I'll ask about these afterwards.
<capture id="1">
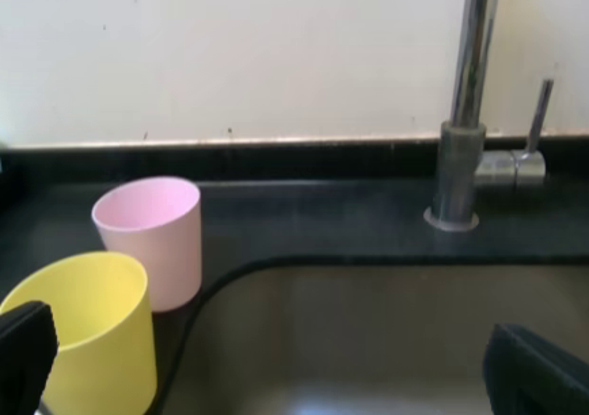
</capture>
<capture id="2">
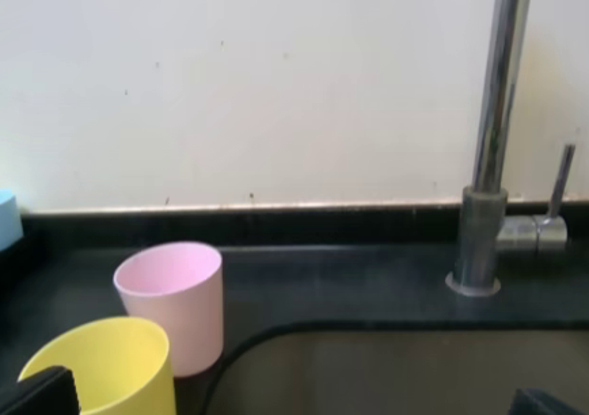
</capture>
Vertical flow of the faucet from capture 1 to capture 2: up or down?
Down
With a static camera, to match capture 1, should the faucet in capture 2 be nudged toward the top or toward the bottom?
Toward the top
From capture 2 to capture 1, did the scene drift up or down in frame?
Up
